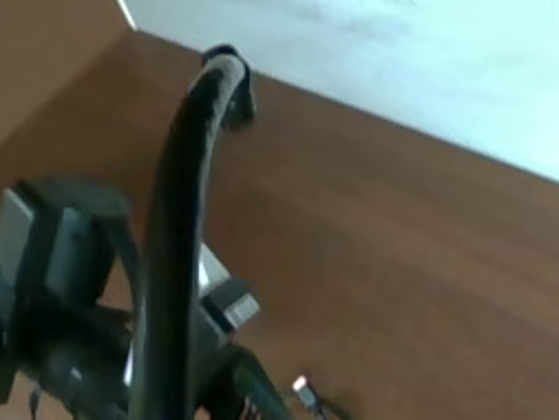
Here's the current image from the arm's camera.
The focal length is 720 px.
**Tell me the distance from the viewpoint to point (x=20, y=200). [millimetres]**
Depth: 373 mm.

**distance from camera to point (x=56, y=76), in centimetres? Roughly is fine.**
Point (x=56, y=76) sits about 105 cm away.

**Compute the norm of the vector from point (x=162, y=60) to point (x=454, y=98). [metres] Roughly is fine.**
It comes to 0.46 m.

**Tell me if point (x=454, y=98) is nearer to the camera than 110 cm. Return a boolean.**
True

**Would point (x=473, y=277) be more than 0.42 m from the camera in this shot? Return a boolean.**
True

